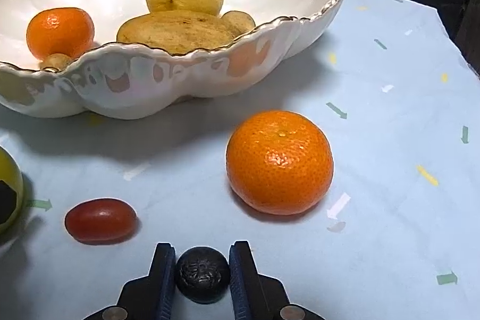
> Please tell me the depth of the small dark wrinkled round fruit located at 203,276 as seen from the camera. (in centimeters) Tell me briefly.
About 11.2 centimetres.
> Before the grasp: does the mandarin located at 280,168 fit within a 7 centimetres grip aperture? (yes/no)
Yes
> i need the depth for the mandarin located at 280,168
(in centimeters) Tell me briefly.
Approximately 12.0 centimetres.
